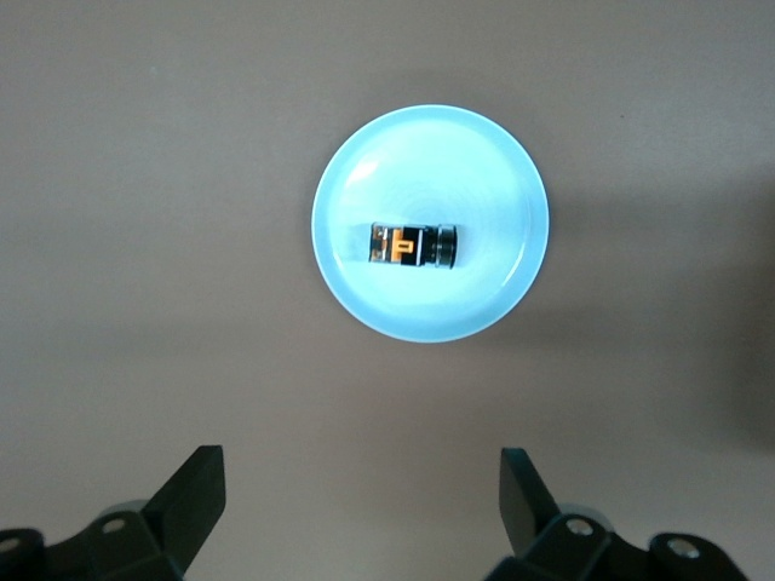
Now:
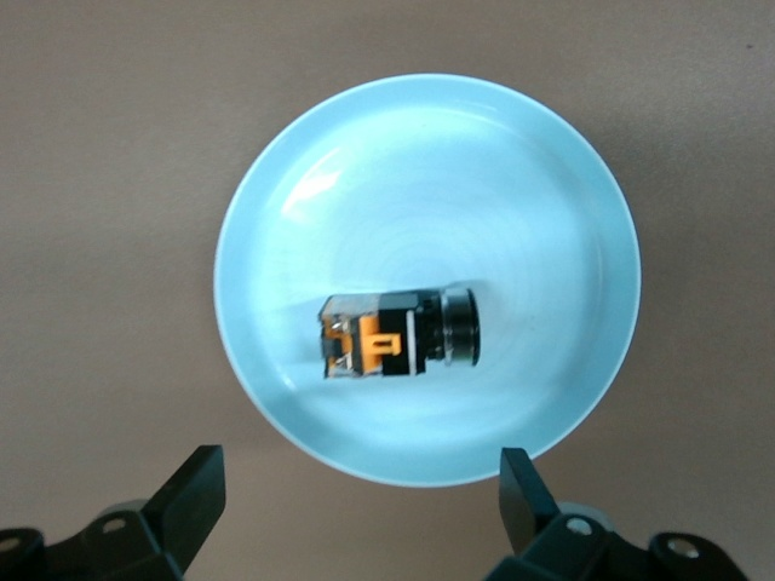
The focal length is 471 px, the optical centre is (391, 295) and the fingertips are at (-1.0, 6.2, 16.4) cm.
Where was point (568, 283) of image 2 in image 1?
[511, 230]
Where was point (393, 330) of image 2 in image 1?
[410, 239]
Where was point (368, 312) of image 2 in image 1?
[398, 227]
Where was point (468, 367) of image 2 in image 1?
[447, 269]
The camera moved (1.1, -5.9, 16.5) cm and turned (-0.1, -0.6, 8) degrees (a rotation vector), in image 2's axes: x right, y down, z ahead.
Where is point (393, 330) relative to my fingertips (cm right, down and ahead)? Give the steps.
In image 1: (410, 239)
Lens distortion: small
With the camera's turn undone = (410, 239) rotated by (0.1, 0.6, -8) degrees = (407, 236)
Shift in y = 236 - 330 = -94 px
Pixels from centre = 236 - 295 = -59 px
Depth = (focal length * move down - pixels from centre * move ahead) / shift = (471 * (-5.9) - (-59) * 16.5) / (-94) = (-2778.9 - (-973.5)) / (-94) = -1805.4 / (-94) = 19.2 cm
Right of the camera = (x - centre x) * depth / focal length = (393 - 391) * 19.2 / 471 = 0.1 cm
Down from the camera = (y - centre y) * depth / focal length = (330 - 295) * 19.2 / 471 = 1.4 cm
Offset = (right, down, depth) - fingertips = (0.1, 1.4, 19.2) - (-1.0, 6.2, 16.4) = (1.1, -4.8, 2.8) cm
Is that point where the fingertips would close? no
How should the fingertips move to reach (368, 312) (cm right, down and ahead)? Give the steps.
In image 1: (398, 227)
Lens distortion: small
With the camera's turn undone = (398, 227) rotated by (0.1, 0.6, -8) degrees = (393, 225)
Shift in y = 225 - 312 = -87 px
Pixels from centre = 225 - 295 = -70 px
Depth = (focal length * move down - pixels from centre * move ahead) / shift = (471 * (-5.9) - (-70) * 16.5) / (-87) = (-2778.9 - (-1155)) / (-87) = -1623.9 / (-87) = 18.7 cm
Right of the camera = (x - centre x) * depth / focal length = (368 - 391) * 18.7 / 471 = -0.9 cm
Down from the camera = (y - centre y) * depth / focal length = (312 - 295) * 18.7 / 471 = 0.7 cm
Offset = (right, down, depth) - fingertips = (-0.9, 0.7, 18.7) - (-1.0, 6.2, 16.4) = (0.1, -5.5, 2.3) cm
Is that point where the fingertips would close? no
